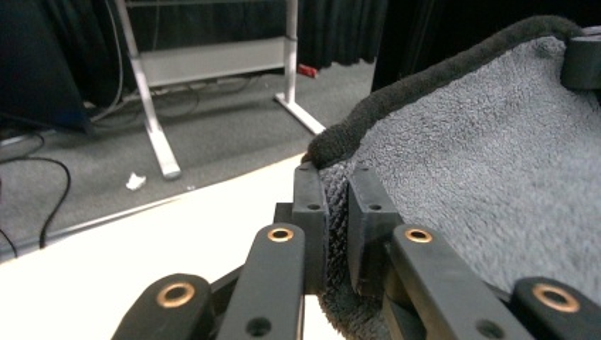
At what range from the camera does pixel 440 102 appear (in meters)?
0.136

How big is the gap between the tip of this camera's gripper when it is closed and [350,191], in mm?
25

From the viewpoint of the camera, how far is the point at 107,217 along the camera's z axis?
42.98 inches

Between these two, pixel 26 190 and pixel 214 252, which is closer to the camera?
pixel 214 252

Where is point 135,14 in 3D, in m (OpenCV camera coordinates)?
(-0.765, -0.719, 1.409)

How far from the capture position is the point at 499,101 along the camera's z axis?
0.523 ft

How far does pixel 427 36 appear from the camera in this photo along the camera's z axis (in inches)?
47.32

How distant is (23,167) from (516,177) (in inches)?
65.55

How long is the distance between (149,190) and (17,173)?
548mm

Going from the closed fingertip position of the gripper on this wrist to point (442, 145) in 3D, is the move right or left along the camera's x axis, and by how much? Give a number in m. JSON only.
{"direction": "right", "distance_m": 0.053}

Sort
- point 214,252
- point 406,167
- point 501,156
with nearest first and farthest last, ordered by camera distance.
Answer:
point 406,167, point 501,156, point 214,252

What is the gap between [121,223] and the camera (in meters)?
0.302

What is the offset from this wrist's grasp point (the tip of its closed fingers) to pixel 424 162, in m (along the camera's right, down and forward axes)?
(0.043, -0.011, 0.017)

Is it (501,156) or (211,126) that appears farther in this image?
(211,126)

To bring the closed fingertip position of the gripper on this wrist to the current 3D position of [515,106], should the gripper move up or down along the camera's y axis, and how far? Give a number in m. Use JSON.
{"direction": "up", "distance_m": 0.041}

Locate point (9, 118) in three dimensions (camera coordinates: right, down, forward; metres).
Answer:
(-1.280, -0.229, 1.341)

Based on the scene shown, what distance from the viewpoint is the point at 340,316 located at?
0.093 meters

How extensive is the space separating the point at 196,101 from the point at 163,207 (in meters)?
1.567

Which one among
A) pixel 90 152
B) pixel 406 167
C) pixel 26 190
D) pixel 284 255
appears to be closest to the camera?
pixel 284 255

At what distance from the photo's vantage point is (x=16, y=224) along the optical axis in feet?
3.416

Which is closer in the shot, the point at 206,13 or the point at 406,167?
the point at 406,167

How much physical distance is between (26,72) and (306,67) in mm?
1517

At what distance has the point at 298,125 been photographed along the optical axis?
163.7cm

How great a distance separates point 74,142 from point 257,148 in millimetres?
838

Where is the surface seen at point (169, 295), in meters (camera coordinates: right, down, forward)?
(-0.024, 0.023, 0.056)

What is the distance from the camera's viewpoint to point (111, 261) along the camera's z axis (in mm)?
270

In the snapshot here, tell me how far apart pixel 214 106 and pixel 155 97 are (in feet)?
1.181
